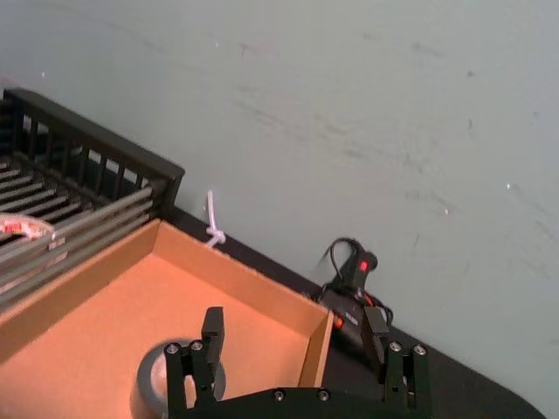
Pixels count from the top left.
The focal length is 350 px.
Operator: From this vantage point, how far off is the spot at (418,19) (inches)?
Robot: Approximately 12.7 in.
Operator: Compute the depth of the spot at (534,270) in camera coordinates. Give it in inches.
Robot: 14.3 in from the camera.
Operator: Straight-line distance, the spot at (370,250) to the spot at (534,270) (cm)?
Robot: It comes to 17.1 cm.
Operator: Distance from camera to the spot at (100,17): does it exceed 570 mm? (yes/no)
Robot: No.
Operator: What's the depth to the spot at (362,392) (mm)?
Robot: Depth: 312 mm.
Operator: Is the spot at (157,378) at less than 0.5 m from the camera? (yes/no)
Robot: Yes.
